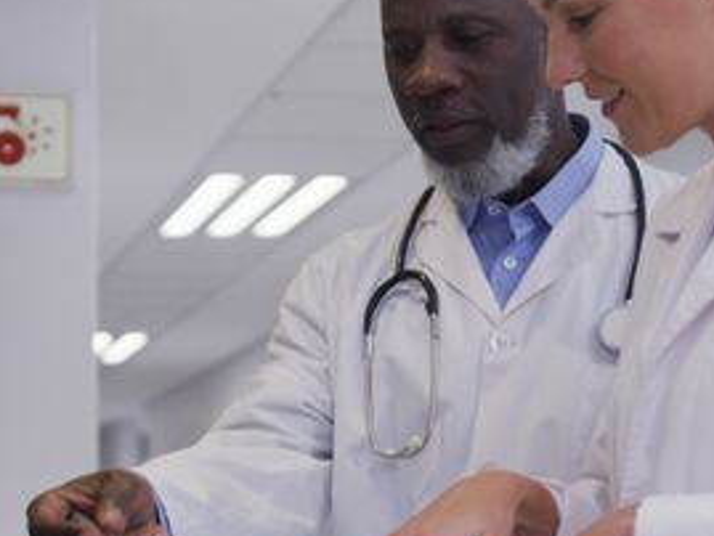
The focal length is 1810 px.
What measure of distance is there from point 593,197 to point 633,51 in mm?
554

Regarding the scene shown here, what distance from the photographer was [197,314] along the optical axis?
10086mm

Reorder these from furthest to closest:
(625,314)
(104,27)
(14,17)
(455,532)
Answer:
(104,27), (14,17), (625,314), (455,532)

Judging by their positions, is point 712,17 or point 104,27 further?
point 104,27

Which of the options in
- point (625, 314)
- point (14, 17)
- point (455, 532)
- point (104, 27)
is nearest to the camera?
point (455, 532)

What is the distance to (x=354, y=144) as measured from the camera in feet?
20.3

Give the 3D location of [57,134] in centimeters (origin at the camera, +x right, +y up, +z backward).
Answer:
(-62, 28, -375)

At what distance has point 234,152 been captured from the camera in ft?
20.6

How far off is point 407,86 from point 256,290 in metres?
7.44

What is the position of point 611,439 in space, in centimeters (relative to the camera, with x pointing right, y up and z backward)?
(19, -13, -133)

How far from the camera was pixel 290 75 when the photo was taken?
5.29m

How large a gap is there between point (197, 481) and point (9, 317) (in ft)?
7.20

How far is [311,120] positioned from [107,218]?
71.6 inches

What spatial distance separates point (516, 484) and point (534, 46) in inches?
28.3

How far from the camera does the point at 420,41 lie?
1853 mm

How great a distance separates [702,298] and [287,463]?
617 millimetres

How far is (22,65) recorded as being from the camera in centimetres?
376

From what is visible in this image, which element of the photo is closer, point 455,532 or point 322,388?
point 455,532

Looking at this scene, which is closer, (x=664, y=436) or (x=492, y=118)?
(x=664, y=436)

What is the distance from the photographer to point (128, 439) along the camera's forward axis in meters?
17.1

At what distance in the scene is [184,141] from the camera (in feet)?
20.1

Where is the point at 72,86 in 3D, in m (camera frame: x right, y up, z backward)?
(-0.59, 0.38, -3.78)

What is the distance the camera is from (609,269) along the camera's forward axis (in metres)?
1.72
